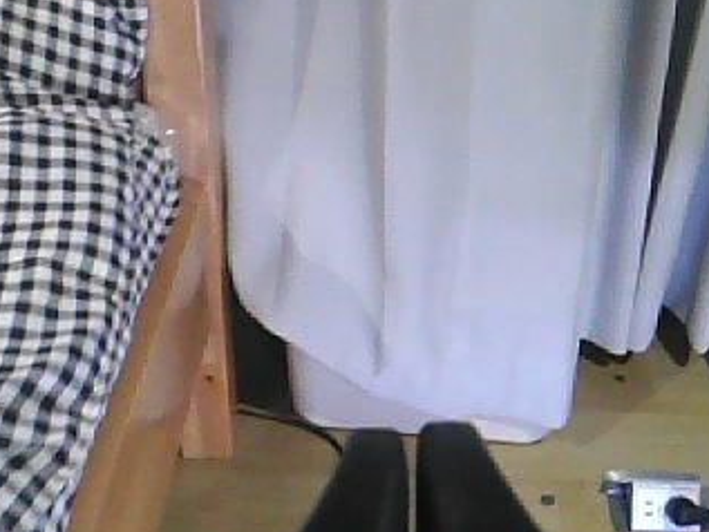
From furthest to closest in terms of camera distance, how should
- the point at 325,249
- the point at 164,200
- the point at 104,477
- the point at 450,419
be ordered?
the point at 450,419 > the point at 325,249 > the point at 164,200 > the point at 104,477

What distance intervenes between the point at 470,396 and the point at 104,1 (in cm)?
62.3

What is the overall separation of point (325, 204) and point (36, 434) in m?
0.547

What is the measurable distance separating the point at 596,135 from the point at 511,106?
96 mm

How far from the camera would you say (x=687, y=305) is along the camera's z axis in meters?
1.495

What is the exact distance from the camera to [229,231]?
3.983 ft

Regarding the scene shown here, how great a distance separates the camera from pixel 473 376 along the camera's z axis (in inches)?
51.48

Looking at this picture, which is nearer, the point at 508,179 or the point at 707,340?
the point at 508,179

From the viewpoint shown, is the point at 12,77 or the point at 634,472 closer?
the point at 12,77

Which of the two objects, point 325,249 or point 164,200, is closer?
point 164,200

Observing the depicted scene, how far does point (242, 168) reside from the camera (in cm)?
118.8

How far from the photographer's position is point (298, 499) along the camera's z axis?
132.9cm

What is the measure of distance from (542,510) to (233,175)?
0.541m

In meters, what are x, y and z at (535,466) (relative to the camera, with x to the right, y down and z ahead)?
(0.226, 0.249, 1.380)

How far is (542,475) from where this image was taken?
1.370 m

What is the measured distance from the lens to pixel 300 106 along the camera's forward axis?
1168mm

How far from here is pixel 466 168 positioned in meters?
1.182

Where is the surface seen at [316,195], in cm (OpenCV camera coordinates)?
(-4.0, -7.6, 119.0)

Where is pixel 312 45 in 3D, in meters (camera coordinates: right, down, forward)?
(-0.044, -0.228, 1.143)

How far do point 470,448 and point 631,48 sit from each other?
1184mm

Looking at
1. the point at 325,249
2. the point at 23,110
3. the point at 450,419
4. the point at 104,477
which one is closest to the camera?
the point at 104,477

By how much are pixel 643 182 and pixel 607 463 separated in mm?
357

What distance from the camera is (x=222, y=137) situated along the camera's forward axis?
1.157 m
